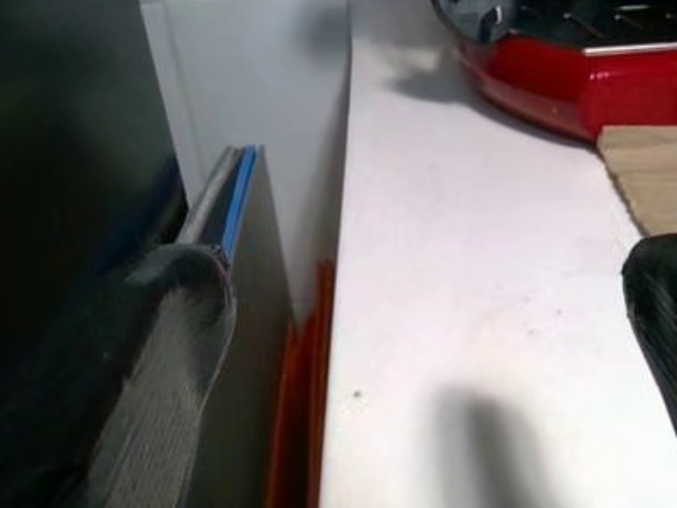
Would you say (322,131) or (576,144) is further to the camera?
(322,131)

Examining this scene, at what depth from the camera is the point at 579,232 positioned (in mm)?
246

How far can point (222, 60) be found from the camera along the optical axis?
54.8 centimetres

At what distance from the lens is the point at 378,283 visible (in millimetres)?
232

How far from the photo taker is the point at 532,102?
1.042 feet

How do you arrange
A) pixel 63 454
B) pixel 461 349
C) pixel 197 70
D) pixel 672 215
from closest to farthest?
1. pixel 63 454
2. pixel 461 349
3. pixel 672 215
4. pixel 197 70

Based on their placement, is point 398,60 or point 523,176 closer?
point 523,176

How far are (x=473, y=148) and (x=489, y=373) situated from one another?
0.158 m

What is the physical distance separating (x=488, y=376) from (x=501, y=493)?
38 millimetres

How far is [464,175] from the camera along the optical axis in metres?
0.298

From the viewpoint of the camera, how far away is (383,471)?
166mm

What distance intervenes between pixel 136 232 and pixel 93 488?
1.232ft

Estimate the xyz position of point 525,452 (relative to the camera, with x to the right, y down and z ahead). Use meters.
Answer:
(0.045, 0.047, 0.164)

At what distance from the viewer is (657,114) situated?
291 millimetres

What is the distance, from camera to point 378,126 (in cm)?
35.7

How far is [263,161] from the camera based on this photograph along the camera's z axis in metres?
0.586

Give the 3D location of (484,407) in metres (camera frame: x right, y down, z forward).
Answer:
(0.038, 0.040, 0.179)

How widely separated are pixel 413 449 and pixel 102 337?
0.373 ft

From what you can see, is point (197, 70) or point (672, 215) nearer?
point (672, 215)

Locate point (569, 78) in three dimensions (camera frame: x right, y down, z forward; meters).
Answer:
(0.104, -0.079, 0.297)

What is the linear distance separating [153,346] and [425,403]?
119mm

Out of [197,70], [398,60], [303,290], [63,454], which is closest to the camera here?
[63,454]

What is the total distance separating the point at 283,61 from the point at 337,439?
42.5 centimetres
